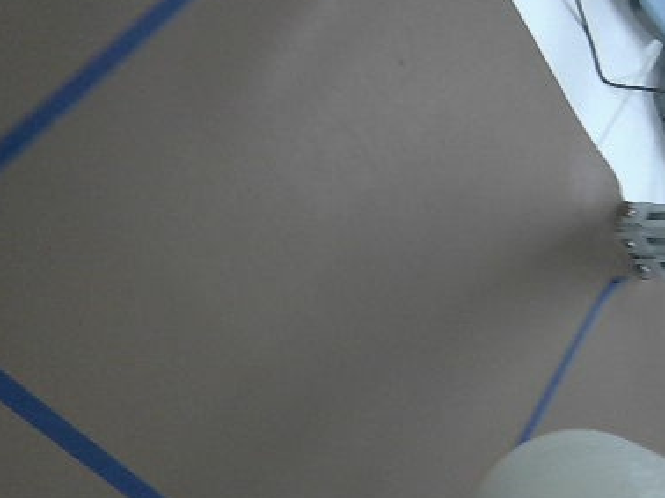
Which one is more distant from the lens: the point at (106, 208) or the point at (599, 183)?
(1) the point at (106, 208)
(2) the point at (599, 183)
2
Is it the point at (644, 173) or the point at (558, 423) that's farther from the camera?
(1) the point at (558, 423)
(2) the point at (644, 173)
2
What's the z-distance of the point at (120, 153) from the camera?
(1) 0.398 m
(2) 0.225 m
1
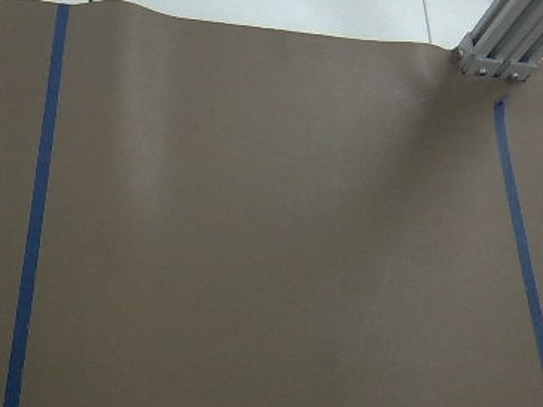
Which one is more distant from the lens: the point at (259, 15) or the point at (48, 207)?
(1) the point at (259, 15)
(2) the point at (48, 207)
1
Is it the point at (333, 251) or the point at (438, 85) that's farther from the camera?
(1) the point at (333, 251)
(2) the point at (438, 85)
2
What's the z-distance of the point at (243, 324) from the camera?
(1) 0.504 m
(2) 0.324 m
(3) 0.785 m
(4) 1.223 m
1
